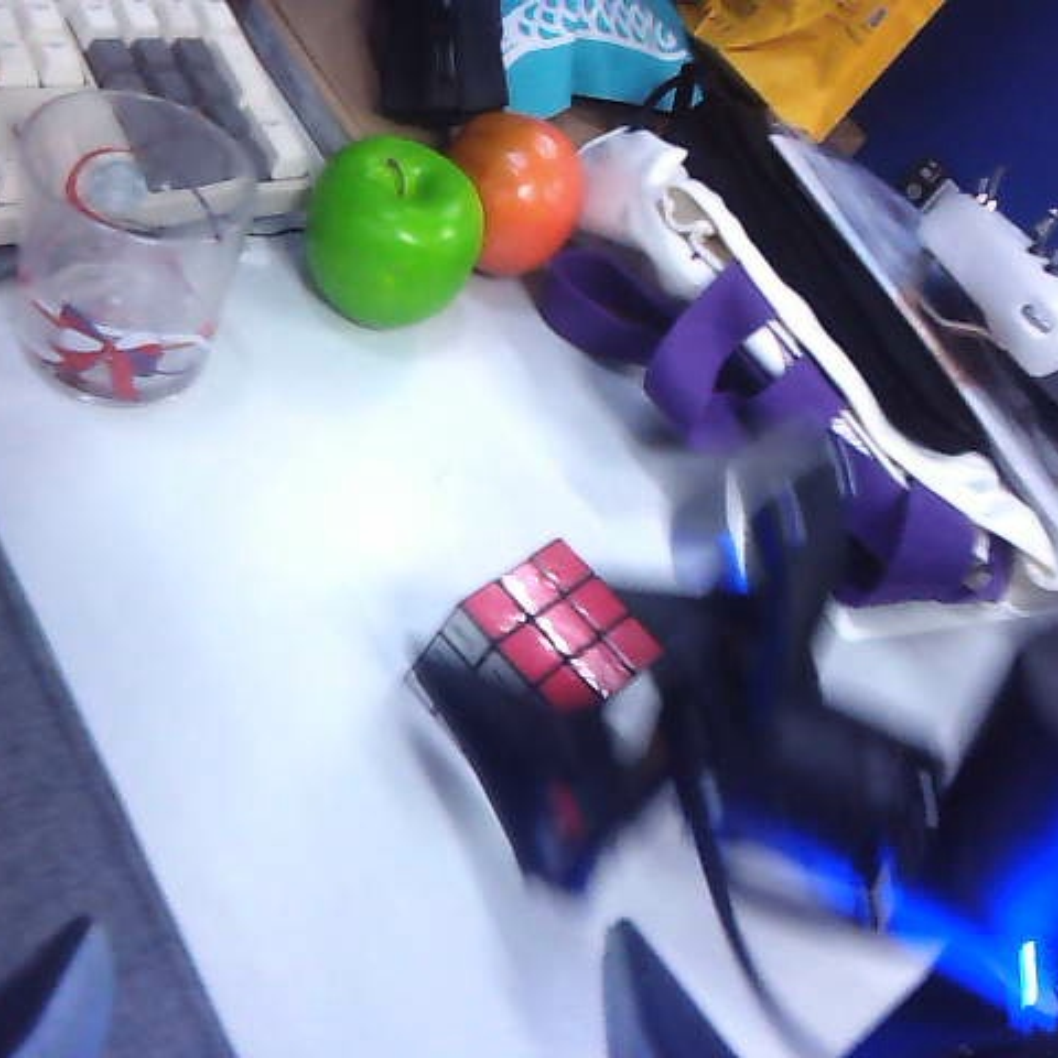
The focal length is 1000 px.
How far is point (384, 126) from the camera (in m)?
0.527
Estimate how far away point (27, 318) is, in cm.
37.5
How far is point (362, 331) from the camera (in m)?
0.472
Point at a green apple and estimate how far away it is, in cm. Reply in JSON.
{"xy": [393, 210], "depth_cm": 42.7}
